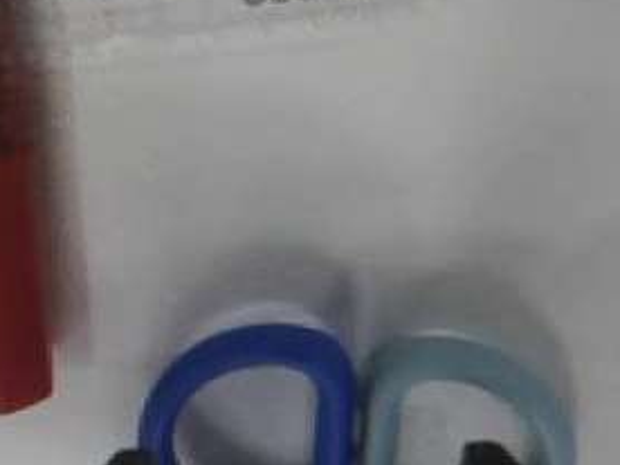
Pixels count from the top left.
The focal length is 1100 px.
1. So how far is the surface at (183,111) from the surface at (322,41), in centimetres? Digits only.
1.8
2. What's the distance from my viewpoint to the surface at (183,111), in centimetres? Digits only.
12.6
3. Next: the surface at (432,275) or the surface at (245,5), which is closer to the camera?
surface at (245,5)
4. distance camera the surface at (493,12)
Use centimetres. Digits only.
11.7
5. Estimate the true distance between the surface at (245,5) and the surface at (493,12). Use centimetres. Digits only.
2.8
6. From where this photo was taken, how far away is the surface at (529,147), in centimetres? Digits only.
12.3
7. Please compute the straight-line distance between the surface at (432,275) and the surface at (529,147). Use centimetres. Digits only.
1.9
8. Tell me how far into the scene the surface at (374,19) sits, measured from the camera. Use centimetres. Digits only.
11.9
